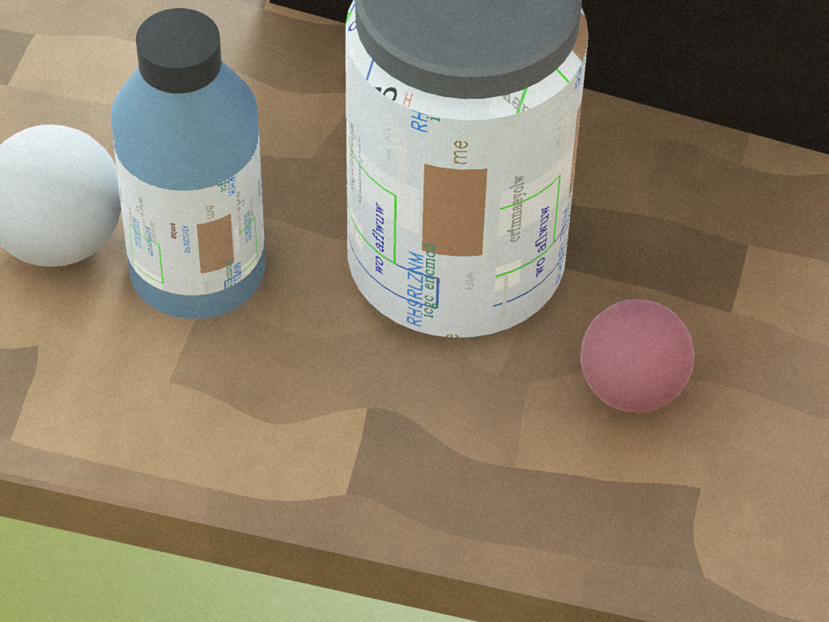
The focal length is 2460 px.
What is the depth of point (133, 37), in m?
1.056
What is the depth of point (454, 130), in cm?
85.9
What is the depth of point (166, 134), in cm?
88.8
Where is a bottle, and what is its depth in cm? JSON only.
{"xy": [189, 171], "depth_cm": 89.4}
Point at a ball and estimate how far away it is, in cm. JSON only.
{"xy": [637, 355], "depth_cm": 90.7}
